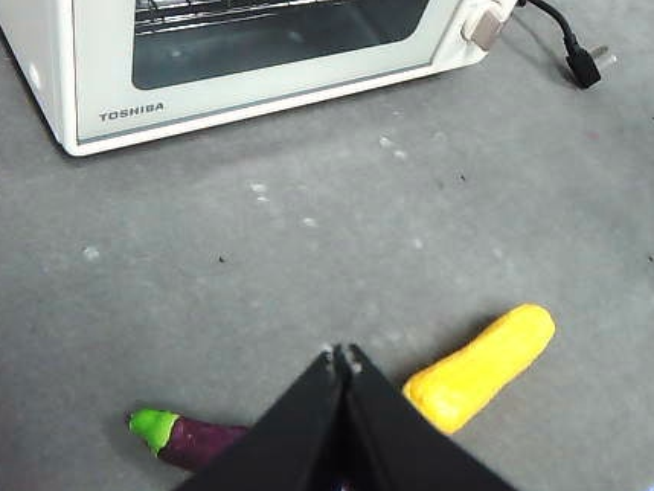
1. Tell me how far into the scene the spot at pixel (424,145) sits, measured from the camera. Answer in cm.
That's 57.0 cm.
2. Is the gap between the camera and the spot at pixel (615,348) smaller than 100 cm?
Yes
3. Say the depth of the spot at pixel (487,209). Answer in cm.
54.7 cm from the camera.
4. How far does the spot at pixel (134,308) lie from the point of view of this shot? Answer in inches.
The camera is 16.6 in from the spot at pixel (134,308).
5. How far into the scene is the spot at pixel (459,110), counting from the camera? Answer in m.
Its depth is about 0.608 m.
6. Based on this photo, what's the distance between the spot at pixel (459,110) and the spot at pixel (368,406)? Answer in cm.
Roughly 53.8 cm in a straight line.
